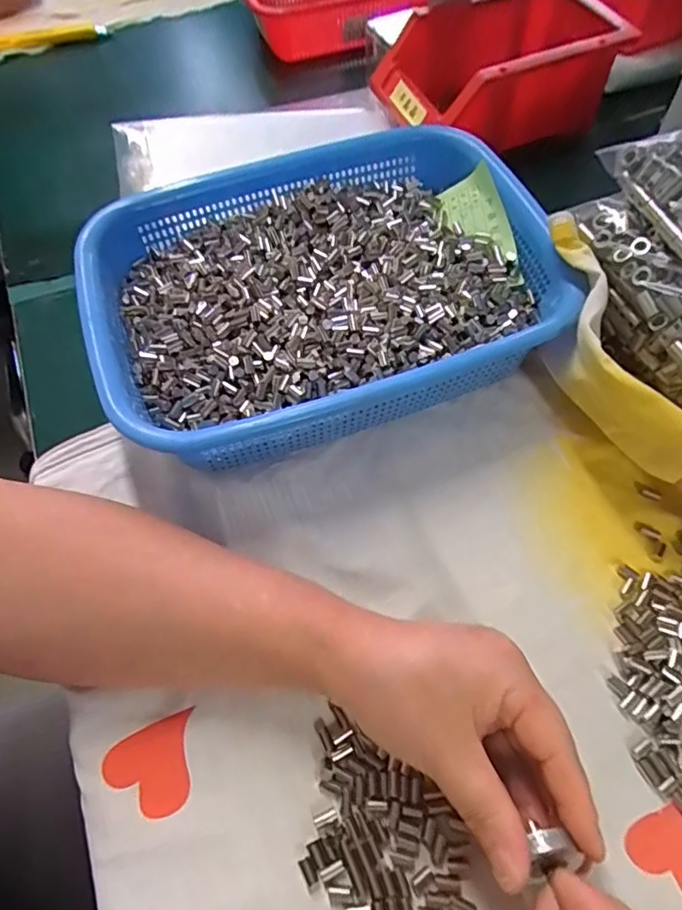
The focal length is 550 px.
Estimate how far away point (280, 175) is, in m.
0.326
